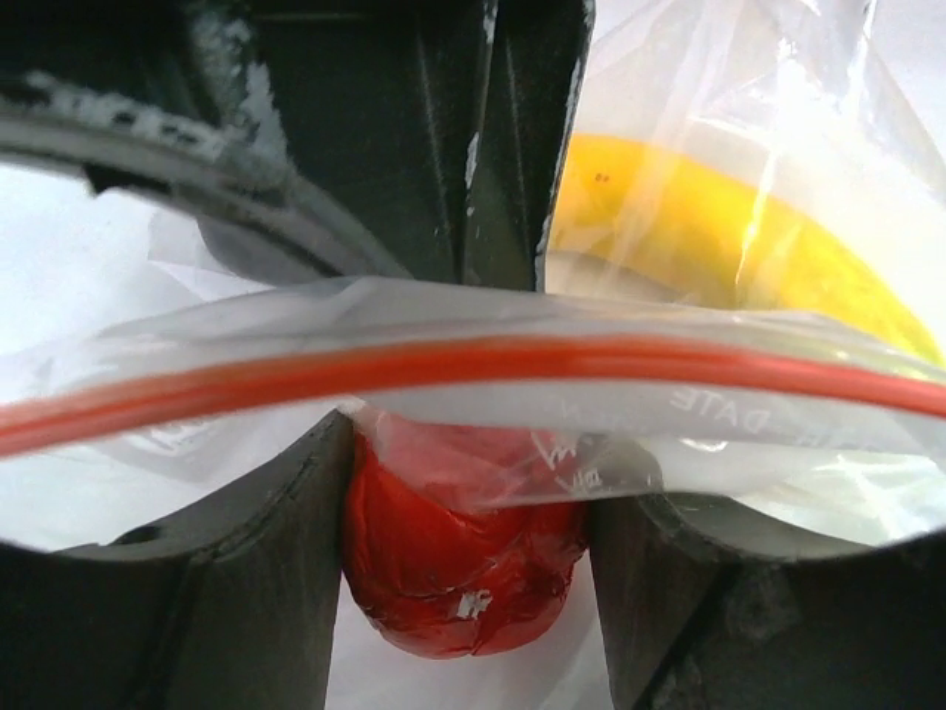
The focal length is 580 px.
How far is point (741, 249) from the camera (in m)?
0.17
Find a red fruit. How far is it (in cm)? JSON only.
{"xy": [451, 583], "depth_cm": 10.6}
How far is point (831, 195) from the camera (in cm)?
17.4
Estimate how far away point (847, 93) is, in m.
0.19
